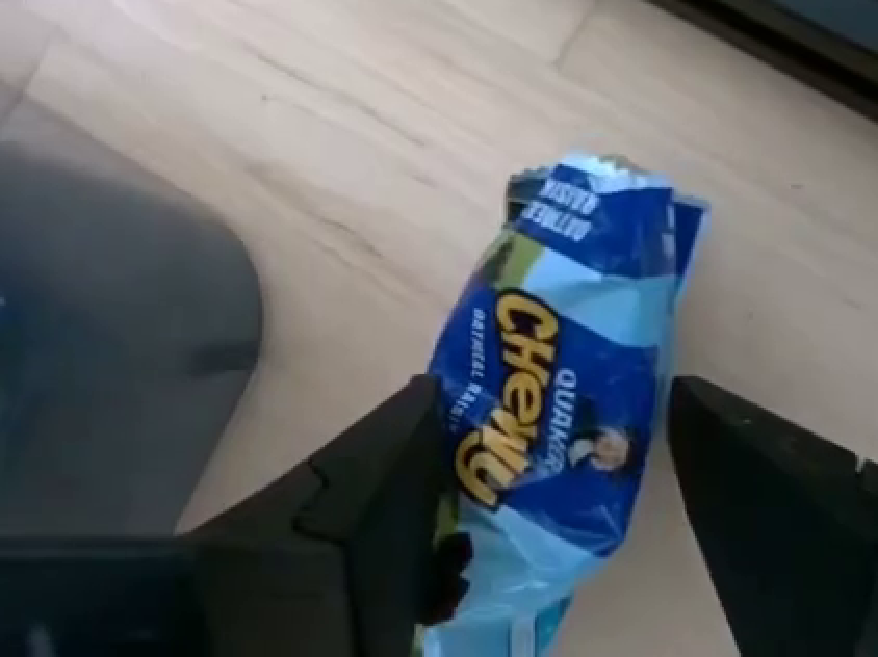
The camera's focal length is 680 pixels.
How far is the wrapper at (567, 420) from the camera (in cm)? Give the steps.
True size ≈ 3.0 cm
Opposite edges: (442, 383), (647, 444)
Size in pixels = √((647 − 442)² + (444 − 383)²) = 214 px
Distance from the camera = focal length × true size / size in pixels = 680 × 3.0 / 214 = 9.5 cm
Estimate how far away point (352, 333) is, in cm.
12.2
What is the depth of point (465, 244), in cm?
11.8
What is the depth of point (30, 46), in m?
0.143
